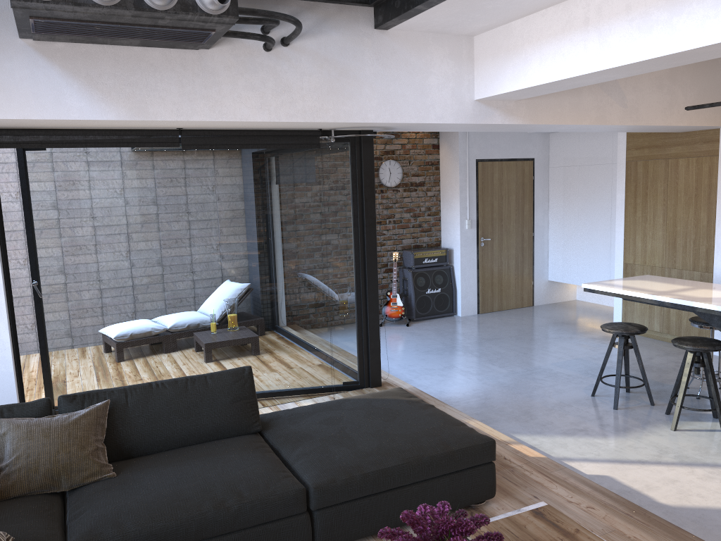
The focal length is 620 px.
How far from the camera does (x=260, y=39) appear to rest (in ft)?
11.9

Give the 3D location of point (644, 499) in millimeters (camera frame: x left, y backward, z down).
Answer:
(-1621, -3562, 1253)

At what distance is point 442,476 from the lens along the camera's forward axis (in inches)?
119

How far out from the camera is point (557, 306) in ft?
29.8

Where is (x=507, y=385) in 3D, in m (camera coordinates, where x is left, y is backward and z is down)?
(-1.32, -5.63, 0.95)

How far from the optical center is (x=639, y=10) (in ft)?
10.7

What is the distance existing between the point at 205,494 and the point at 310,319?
2.42 m

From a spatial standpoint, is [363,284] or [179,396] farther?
[363,284]

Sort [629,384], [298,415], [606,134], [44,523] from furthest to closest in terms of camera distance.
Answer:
[606,134] → [629,384] → [298,415] → [44,523]

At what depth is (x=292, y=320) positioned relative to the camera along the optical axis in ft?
16.2

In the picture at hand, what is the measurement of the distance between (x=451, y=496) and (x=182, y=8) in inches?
106

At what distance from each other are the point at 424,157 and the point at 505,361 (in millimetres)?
3400

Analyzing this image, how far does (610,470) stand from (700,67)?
380 centimetres

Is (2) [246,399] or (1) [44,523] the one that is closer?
(1) [44,523]

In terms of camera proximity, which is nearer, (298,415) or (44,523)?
(44,523)

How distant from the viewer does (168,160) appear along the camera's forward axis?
15.2ft

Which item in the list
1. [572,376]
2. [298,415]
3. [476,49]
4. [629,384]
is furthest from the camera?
[572,376]

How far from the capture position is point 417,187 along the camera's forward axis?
8.59 meters

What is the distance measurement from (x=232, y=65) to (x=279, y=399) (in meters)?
2.57

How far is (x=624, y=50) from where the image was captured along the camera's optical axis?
3.37 m

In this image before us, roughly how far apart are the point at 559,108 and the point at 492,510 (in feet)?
10.6

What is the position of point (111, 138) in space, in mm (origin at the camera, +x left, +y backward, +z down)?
(1588, -3984, -904)

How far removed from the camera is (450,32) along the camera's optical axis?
14.3 feet
